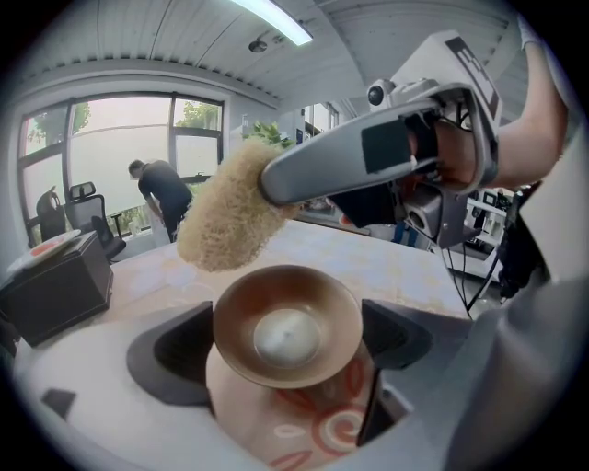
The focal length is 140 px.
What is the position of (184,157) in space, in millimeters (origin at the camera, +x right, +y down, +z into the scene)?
(-1795, -1298, 1790)

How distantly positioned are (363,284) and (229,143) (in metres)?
2.794

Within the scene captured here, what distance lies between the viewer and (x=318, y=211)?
10.851 ft

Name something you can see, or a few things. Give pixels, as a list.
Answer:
- bowl (286,327)
- scrubber (225,220)

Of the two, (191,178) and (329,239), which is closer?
(329,239)

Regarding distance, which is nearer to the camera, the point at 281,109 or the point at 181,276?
the point at 181,276

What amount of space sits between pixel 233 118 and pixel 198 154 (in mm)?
918

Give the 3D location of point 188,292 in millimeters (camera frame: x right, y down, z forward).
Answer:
(-151, 85, 165)

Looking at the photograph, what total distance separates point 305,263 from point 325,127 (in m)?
6.580

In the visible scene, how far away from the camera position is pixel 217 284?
190 mm

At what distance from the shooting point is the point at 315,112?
13.377 feet

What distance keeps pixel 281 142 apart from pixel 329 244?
1.026ft

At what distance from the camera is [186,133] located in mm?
1654

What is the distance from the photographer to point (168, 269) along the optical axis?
0.676 feet

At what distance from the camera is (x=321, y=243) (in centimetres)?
33.3

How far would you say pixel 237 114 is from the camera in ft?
6.549

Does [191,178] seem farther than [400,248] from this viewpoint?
Yes

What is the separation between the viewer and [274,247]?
307 mm
